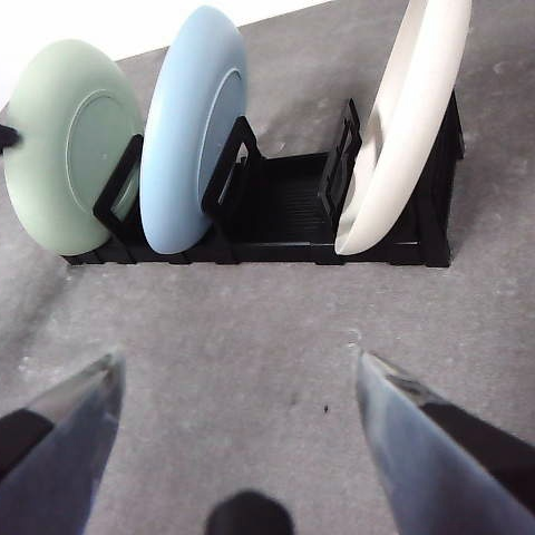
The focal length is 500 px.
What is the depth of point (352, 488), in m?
0.305
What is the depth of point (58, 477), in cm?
9.2
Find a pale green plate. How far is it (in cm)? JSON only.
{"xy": [73, 110], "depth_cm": 41.9}
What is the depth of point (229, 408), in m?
0.372
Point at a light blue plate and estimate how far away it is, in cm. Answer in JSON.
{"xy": [200, 94], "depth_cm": 33.4}
